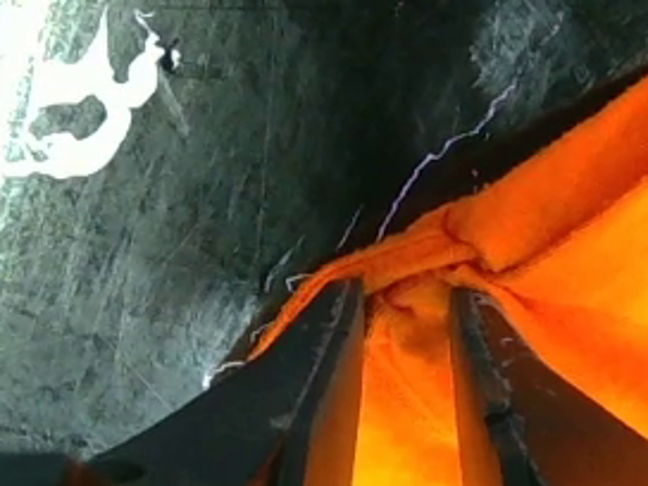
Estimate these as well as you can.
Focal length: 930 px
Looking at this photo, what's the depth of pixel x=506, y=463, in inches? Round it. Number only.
3
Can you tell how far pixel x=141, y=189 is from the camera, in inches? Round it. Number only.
6
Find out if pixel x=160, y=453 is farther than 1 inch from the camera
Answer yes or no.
yes
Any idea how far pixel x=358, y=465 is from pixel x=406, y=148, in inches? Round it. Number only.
2
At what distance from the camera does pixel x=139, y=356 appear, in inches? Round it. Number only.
6
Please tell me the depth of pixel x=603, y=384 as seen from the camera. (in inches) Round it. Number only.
6
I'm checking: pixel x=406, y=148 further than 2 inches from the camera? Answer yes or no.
yes
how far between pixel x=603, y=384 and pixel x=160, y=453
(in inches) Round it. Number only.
4
